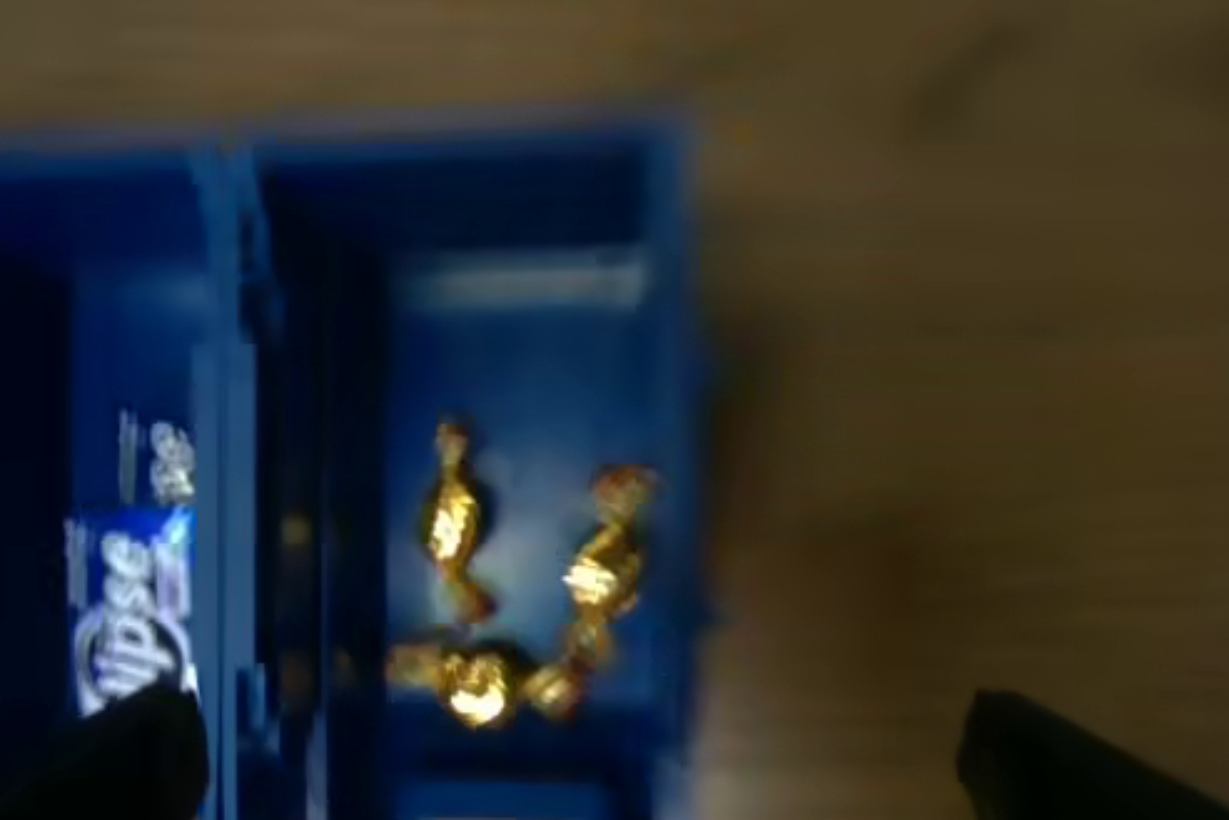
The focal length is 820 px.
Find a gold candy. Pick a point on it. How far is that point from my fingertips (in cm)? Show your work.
Where the fingertips would meet: pixel (594, 692), depth ≈ 9.9 cm
Gold candy: pixel (449, 522), depth ≈ 23.9 cm
Forward = object depth − fingertip depth = 23.9 − 9.9 = 14.0 cm
Right of the fingertips ≈ -4.2 cm
Down from the fingertips ≈ -0.7 cm
Total distance = √(forward² + right² + down²) = √(14.0² + (-4.2)² + (-0.7)²) = 14.6 cm
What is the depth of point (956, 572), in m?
0.244
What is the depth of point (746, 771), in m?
0.242
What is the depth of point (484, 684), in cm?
23.5
